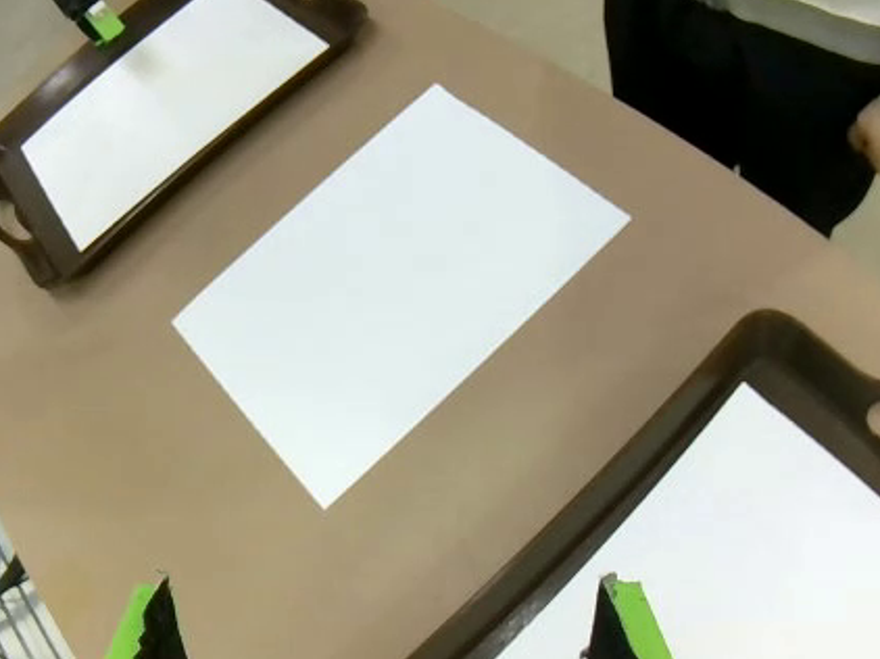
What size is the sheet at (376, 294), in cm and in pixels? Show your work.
Actual size ≈ 29.4 cm
Opposite edges: (247, 416), (531, 150)
Apparent size = √((531 − 247)² + (416 − 150)²) = 389 px
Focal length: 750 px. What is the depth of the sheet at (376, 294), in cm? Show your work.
Depth = focal length × actual size ÷ apparent size = 750 × 29.4 ÷ 389 = 56.7 cm
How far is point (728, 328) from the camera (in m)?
0.462
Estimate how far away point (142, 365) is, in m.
0.578
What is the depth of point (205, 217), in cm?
61.7
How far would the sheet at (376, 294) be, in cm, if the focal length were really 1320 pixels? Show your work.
Depth = focal length × actual size ÷ apparent size = 1320 × 29.4 ÷ 389 = 99.8 cm
